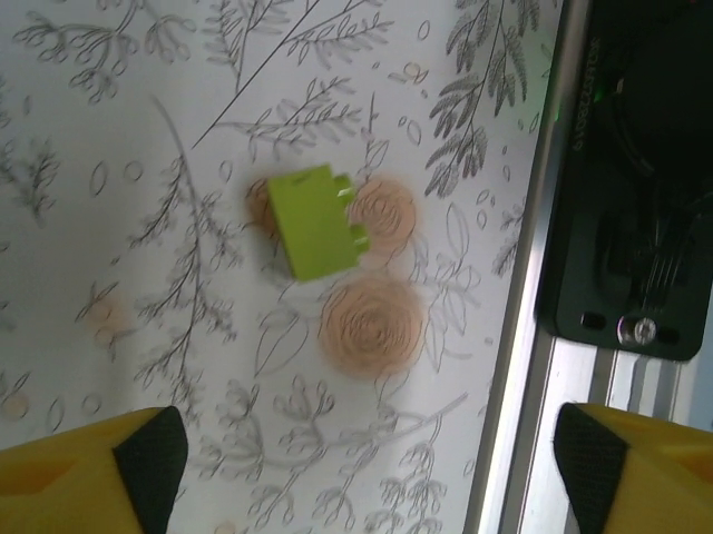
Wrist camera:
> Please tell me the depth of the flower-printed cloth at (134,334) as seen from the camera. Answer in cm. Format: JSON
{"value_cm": 14.6}
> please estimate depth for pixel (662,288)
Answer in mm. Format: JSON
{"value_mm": 170}
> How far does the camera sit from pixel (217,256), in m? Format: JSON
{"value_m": 0.151}
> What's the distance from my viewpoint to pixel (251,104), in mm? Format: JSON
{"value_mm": 153}
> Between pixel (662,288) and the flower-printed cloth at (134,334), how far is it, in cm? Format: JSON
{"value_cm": 19.8}
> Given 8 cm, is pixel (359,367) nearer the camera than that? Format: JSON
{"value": false}
